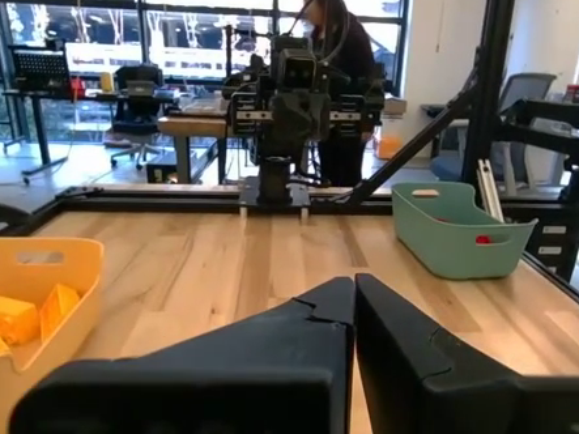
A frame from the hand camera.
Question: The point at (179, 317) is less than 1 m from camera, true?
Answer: yes

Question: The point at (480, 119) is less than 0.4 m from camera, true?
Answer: no

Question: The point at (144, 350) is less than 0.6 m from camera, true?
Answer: yes

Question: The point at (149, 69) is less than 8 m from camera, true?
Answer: yes

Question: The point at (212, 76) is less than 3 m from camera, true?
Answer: no

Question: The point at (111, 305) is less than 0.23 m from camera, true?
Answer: no

